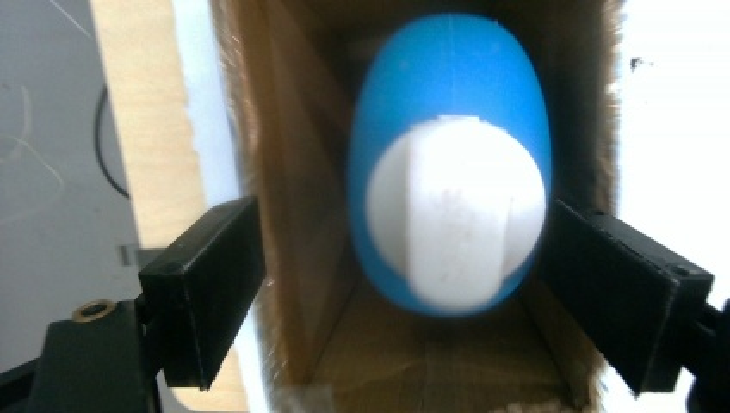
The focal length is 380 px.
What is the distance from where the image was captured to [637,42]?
0.735 ft

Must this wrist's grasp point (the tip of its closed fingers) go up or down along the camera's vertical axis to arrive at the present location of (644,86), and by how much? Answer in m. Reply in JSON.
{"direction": "up", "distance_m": 0.081}

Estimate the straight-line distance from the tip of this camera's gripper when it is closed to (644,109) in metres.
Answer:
0.211

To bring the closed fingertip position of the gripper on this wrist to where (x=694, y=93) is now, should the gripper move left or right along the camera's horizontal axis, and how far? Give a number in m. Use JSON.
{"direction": "right", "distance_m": 0.189}

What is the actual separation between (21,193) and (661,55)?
158.1cm

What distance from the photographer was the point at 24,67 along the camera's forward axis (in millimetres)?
1098

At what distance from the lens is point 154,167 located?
316 mm

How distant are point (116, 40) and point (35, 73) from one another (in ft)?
3.731

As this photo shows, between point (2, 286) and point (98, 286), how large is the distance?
37.6 centimetres

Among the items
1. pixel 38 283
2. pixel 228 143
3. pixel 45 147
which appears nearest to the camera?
pixel 228 143

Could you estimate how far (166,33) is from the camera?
0.957 ft

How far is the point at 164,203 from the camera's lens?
320 millimetres

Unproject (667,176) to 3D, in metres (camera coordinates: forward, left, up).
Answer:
(0.233, -0.190, 0.019)

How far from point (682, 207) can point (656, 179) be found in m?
0.024

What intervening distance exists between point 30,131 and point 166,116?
3.933ft

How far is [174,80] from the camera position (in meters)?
0.298

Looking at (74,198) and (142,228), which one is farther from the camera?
(74,198)

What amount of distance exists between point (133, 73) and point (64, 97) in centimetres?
107.2

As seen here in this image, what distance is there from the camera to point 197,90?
0.289 metres

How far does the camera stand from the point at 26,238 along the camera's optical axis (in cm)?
119.9

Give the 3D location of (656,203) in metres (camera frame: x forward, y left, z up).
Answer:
(0.237, -0.186, 0.002)

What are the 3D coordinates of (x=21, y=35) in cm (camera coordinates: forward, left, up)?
(108.3, 100.1, 49.9)

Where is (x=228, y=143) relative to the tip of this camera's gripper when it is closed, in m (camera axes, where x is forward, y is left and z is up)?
(0.176, 0.116, 0.056)

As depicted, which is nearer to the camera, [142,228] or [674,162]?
[674,162]

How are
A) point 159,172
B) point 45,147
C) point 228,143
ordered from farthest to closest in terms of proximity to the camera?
point 45,147 > point 159,172 > point 228,143

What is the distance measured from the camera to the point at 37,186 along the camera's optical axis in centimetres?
115.7

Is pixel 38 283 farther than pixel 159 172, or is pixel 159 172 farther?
pixel 38 283
